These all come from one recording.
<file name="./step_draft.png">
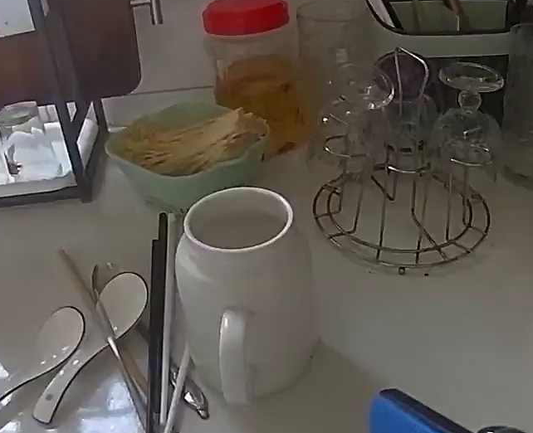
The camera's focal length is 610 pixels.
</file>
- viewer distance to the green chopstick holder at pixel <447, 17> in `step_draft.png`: 23.9 inches
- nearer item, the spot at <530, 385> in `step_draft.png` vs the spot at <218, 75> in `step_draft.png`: The spot at <530, 385> in `step_draft.png`
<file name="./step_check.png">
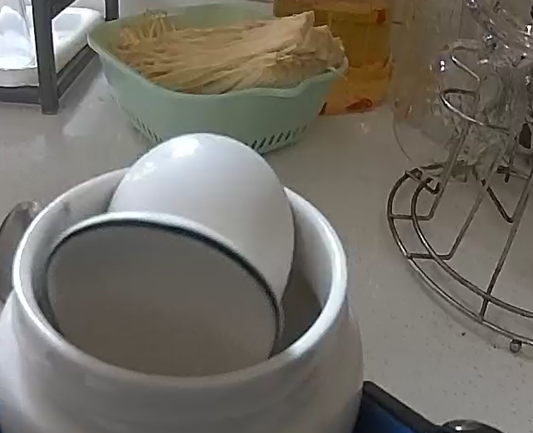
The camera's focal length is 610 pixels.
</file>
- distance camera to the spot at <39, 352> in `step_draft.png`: 17.3 inches
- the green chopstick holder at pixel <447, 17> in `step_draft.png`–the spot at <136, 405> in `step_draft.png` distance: 19.3 inches
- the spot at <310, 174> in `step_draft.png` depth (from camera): 25.3 inches
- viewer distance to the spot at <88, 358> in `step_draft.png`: 16.8 inches
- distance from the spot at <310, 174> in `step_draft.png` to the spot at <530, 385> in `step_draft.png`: 12.8 inches
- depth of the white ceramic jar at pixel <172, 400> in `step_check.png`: 3.3 inches
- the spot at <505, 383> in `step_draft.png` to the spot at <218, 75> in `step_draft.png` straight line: 16.6 inches
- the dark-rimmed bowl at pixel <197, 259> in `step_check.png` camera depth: 3.9 inches
